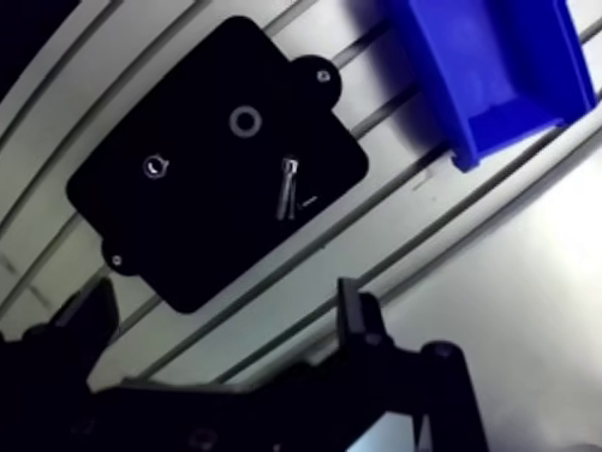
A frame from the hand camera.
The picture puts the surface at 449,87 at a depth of 0.25 m.
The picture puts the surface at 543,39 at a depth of 0.27 m.
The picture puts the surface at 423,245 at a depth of 0.37 m.
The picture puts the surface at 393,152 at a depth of 0.34 m.
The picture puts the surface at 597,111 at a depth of 0.33 m.
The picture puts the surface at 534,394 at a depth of 0.42 m.
